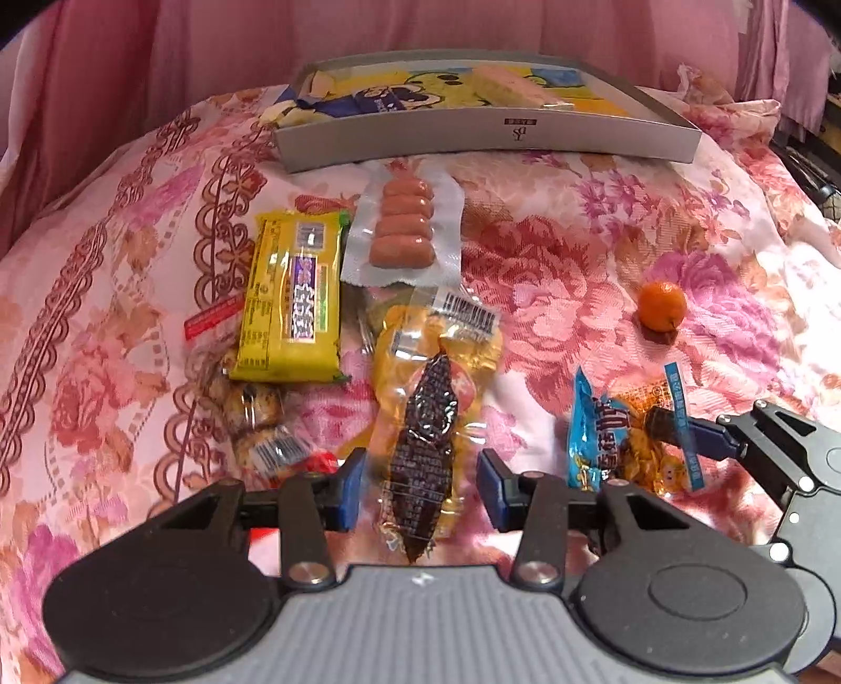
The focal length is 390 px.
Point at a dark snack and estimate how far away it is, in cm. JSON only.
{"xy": [426, 448], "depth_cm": 14.2}
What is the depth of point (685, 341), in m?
0.226
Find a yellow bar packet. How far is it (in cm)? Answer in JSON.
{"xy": [292, 300], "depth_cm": 19.2}
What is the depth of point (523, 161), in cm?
24.7
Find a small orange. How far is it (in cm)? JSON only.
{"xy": [663, 305], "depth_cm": 22.2}
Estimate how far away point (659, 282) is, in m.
0.225
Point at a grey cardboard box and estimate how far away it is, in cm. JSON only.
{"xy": [489, 140], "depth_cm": 23.9}
